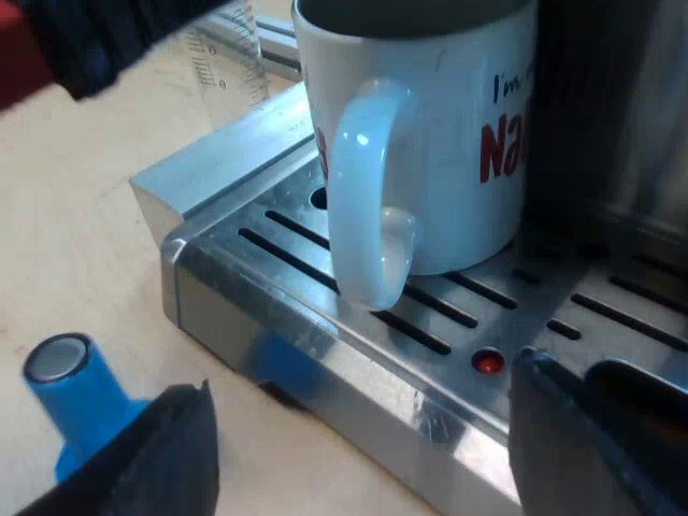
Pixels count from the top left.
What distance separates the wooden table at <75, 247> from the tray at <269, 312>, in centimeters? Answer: Roughly 19.3 centimeters in a straight line.
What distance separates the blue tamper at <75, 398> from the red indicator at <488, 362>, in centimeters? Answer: Roughly 14.0 centimeters in a straight line.
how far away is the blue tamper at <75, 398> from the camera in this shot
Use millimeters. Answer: About 225 millimeters from the camera.
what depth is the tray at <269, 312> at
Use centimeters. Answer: The tray at <269, 312> sits about 25.3 centimeters away.
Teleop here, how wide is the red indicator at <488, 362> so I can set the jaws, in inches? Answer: Something like 0.4 inches.
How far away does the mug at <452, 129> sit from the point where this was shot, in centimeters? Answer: The depth is 21.0 centimeters.
